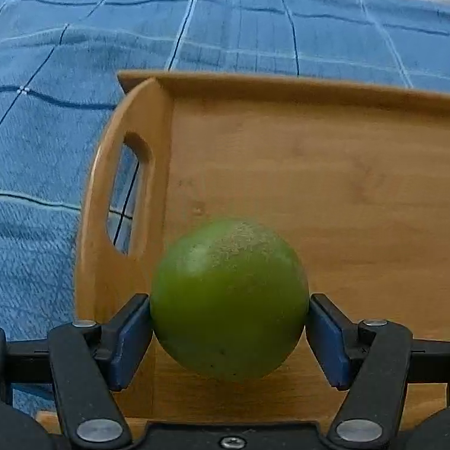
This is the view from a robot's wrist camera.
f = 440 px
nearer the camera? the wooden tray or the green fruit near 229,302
The green fruit.
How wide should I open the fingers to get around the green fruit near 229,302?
0.049 meters.
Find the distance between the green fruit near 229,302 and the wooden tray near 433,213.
0.188 meters.
